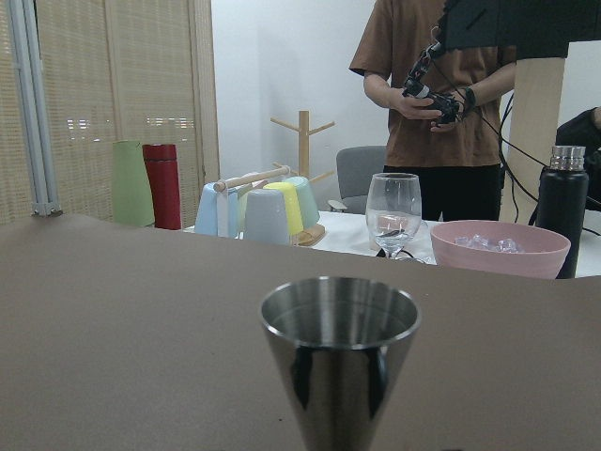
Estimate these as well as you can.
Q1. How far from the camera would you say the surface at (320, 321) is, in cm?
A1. 15.2 cm

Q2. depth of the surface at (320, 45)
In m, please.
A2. 2.485 m

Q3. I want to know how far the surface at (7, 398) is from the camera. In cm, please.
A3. 27.3 cm

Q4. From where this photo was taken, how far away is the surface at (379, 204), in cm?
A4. 58.9 cm

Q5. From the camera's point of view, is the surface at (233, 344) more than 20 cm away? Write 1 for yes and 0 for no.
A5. 1

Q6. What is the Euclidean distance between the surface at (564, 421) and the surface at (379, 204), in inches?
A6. 14.6 in

